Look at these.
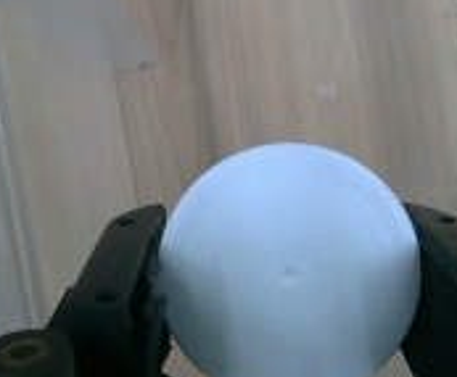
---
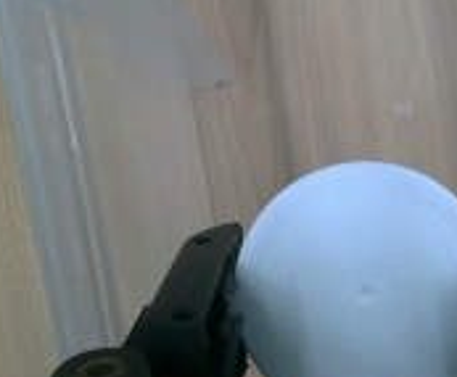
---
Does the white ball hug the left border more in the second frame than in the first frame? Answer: No.
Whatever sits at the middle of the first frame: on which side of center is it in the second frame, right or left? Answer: Right.
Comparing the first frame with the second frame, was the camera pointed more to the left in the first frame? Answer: No.
